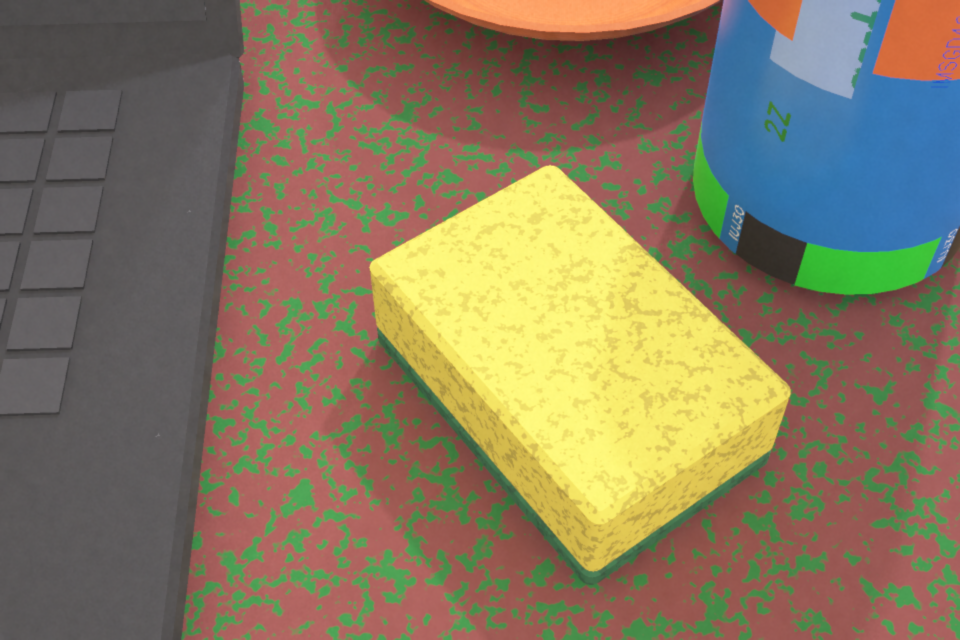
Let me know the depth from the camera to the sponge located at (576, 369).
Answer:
About 28.8 centimetres.
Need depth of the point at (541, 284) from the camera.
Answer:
30.3 centimetres or so.
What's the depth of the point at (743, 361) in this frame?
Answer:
The camera is 28.9 centimetres from the point at (743, 361).
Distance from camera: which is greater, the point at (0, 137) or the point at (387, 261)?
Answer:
The farther one is the point at (0, 137).
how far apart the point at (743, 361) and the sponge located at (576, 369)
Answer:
Somewhere around 3.8 centimetres.
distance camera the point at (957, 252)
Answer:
Roughly 34.9 centimetres.
